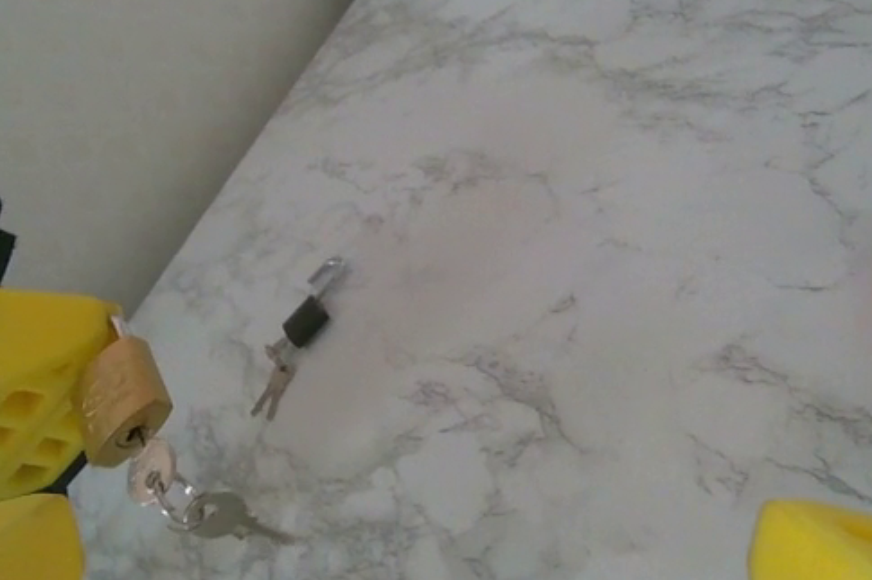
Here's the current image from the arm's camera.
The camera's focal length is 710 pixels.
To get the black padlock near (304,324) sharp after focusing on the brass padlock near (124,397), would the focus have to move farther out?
yes
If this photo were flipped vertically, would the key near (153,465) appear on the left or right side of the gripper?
left
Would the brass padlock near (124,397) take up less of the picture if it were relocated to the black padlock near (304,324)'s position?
yes
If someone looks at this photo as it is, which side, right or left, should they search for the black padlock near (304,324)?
left
